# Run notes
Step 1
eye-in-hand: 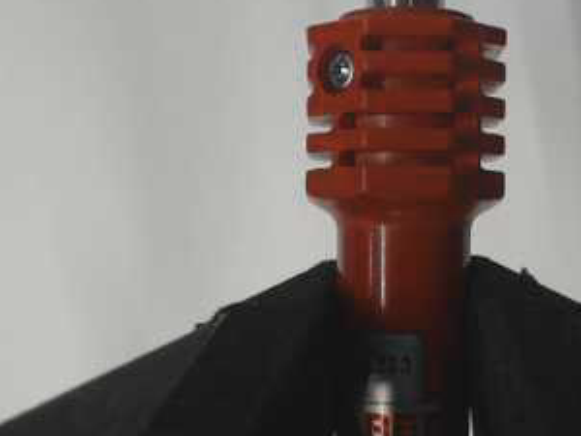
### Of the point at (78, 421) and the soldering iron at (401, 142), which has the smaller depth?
the point at (78, 421)

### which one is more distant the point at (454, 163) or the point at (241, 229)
the point at (241, 229)

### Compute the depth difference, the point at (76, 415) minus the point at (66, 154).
-120 millimetres

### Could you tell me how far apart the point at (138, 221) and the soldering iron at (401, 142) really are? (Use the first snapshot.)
84 millimetres

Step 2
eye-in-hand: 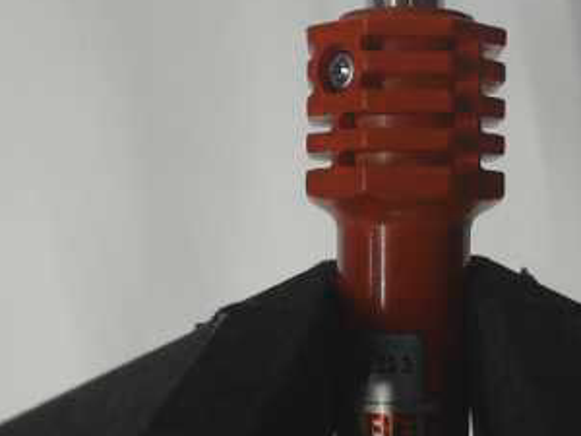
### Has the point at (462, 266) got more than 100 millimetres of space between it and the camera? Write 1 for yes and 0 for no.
1

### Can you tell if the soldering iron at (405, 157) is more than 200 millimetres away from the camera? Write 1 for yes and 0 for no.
0

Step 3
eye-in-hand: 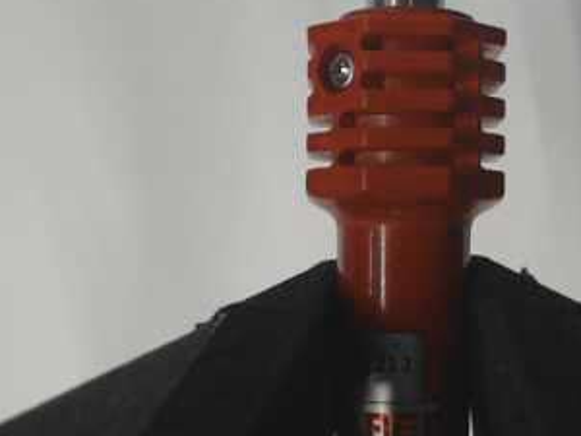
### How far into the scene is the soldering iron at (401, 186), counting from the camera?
145 millimetres

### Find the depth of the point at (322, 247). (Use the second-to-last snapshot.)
219 millimetres

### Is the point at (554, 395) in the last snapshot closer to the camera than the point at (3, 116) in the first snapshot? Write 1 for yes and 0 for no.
1

